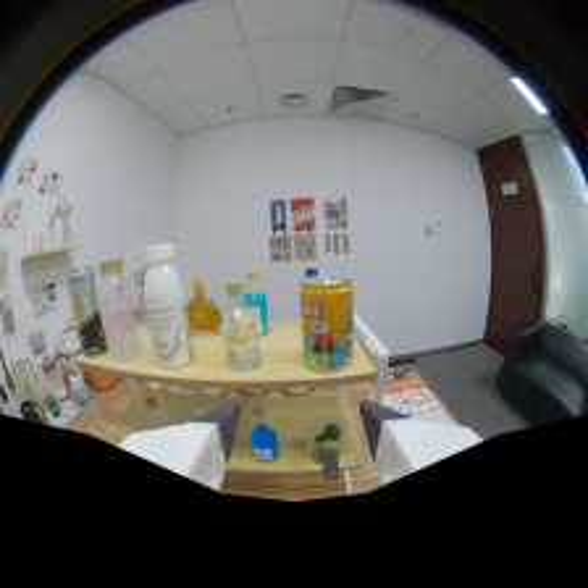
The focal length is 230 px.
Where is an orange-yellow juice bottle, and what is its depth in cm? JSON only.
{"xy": [326, 321], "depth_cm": 21.7}
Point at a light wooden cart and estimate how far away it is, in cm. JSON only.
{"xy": [282, 371], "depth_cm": 24.0}
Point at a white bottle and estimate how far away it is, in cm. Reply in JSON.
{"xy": [164, 308], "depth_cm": 22.8}
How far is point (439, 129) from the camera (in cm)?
156.6
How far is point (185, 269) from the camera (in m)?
2.02
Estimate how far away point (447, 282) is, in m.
2.04
